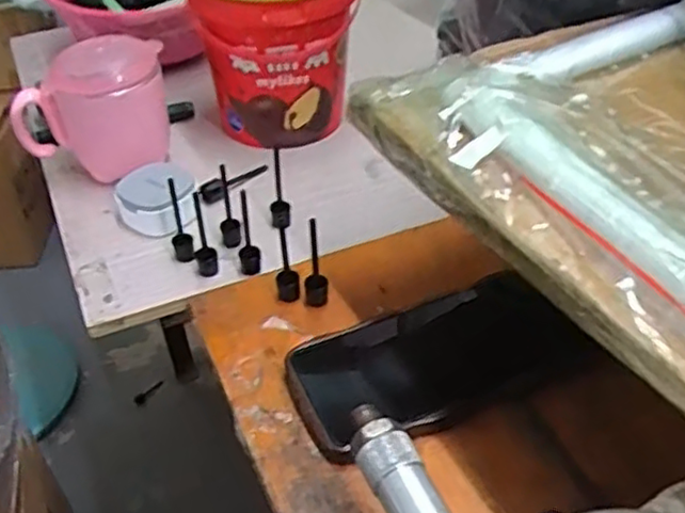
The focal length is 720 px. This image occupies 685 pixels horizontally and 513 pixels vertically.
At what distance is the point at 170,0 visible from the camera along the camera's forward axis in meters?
0.641

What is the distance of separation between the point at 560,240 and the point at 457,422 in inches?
5.26

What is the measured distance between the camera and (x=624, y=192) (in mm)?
290

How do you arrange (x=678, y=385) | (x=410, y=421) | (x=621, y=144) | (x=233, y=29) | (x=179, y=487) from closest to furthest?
(x=678, y=385) < (x=621, y=144) < (x=410, y=421) < (x=233, y=29) < (x=179, y=487)

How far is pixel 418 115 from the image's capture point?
0.357 metres

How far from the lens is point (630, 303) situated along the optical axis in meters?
0.255

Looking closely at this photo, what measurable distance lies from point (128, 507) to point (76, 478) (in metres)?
0.119

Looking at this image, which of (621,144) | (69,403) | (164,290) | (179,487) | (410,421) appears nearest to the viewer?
(621,144)

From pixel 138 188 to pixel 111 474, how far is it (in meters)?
0.819

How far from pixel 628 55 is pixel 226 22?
11.07 inches

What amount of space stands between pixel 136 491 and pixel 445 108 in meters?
0.997

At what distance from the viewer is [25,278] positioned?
156.3cm

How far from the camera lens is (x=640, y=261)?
0.259m

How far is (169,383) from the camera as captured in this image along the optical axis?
129.7 cm

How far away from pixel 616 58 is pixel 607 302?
182 mm

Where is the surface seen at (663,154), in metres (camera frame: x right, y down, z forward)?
(0.143, -0.046, 0.329)

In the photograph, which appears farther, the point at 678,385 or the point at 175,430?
the point at 175,430

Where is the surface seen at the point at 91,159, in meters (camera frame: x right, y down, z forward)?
(-0.218, -0.084, 0.621)

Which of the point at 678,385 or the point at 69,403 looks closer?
the point at 678,385

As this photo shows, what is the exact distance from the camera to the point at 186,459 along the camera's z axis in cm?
117.0

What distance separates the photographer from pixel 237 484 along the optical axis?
1.122 metres

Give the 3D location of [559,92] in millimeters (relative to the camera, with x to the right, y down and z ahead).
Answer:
(107, -81, 361)

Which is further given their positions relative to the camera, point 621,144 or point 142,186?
point 142,186
